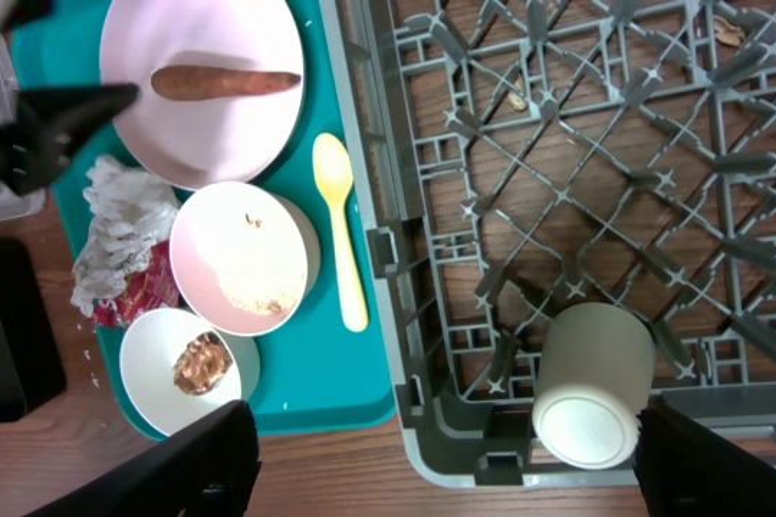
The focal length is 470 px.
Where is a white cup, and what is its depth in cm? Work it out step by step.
Location: (598, 349)
Opposite edges: (577, 466), (609, 304)
Size in pixels = √((609 − 577)² + (466 − 304)²) = 165 px
Real size ≈ 10.4 cm
Distance = focal length × real size ÷ size in pixels = 470 × 10.4 ÷ 165 = 29.6 cm
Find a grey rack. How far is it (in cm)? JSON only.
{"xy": [732, 234], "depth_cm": 30.4}
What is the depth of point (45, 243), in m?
0.46
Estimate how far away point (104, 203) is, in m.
0.41
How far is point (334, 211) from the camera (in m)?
0.37
